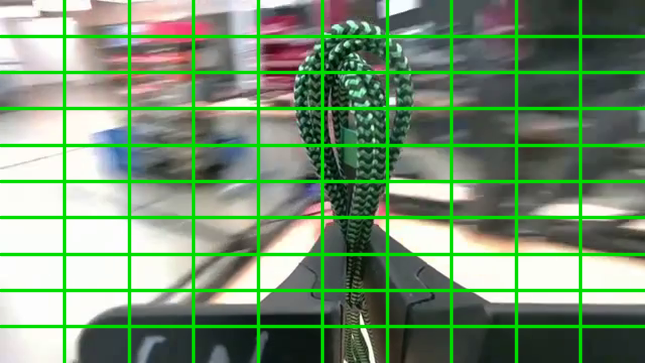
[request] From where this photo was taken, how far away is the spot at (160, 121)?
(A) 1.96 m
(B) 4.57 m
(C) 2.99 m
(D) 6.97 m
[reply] C
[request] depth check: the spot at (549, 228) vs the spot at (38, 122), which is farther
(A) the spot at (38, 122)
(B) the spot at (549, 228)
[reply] A
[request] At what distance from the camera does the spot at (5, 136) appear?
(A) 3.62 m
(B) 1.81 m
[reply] A
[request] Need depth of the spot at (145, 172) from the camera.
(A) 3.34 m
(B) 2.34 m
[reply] A
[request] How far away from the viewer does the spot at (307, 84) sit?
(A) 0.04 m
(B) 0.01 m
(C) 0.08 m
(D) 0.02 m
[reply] C
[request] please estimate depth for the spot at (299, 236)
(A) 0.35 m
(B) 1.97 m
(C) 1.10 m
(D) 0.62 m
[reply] D
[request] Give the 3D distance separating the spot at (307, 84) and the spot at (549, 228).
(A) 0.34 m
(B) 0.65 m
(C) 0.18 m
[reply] B
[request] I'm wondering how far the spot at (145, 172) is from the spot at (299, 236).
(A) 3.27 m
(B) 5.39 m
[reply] A
